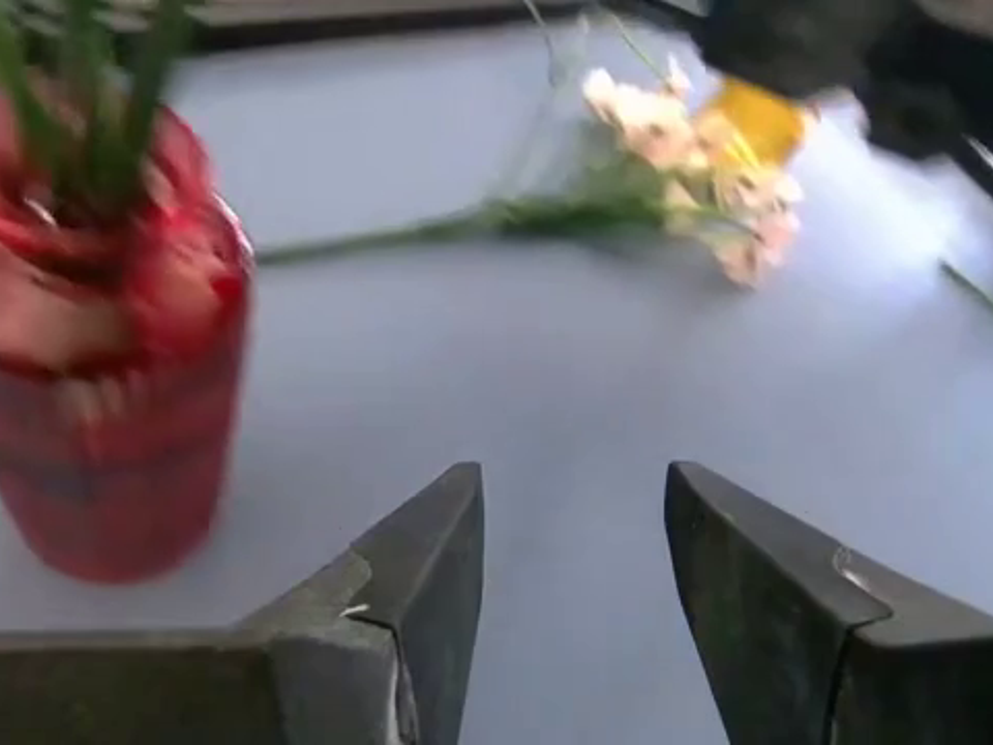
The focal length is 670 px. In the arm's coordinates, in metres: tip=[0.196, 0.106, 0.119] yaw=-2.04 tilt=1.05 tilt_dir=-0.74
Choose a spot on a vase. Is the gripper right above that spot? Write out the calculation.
Vase: pixel (73, 354)
Spot straight below the gripper: (382, 664)
Offset right in the image ≈ -0.081 m
Offset up in the image ≈ 0.017 m
Image right, in the arm's axes = (cos(yaw), sin(yaw)) = (cos(-2.04), sin(-2.04)) = (-0.452, -0.892)
Image up, in the arm's axes = (-sin(yaw), cos(yaw)) = (0.892, -0.452)
Move = offset right * image right + offset up * image up = -0.081 * (-0.452, -0.892) + 0.017 * (0.892, -0.452) = (0.052, 0.065) m
Target = tip + move = (0.196, 0.106) + (0.052, 0.065) = (0.248, 0.171) m
Length of the move = sqrt(0.052^2 + 0.065^2) = 0.083 m
Lined up (within 0.02 m)? 0.083 >= 0.02, so no
